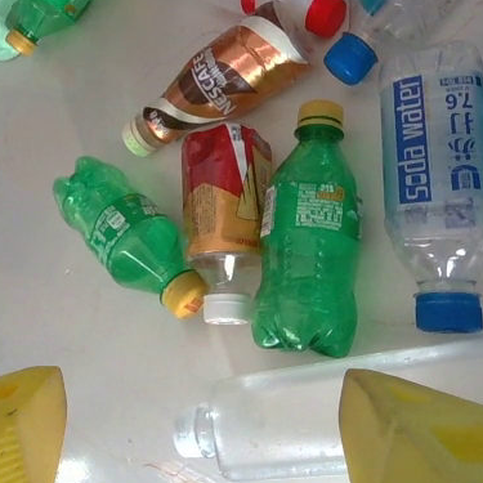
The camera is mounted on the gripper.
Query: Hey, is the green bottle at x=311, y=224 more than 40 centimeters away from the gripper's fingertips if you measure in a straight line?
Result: no
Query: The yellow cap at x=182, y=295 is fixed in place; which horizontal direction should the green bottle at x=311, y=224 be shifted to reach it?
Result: left
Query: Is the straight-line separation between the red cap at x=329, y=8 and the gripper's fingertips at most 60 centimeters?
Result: yes
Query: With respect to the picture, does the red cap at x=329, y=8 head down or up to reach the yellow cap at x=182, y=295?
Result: down
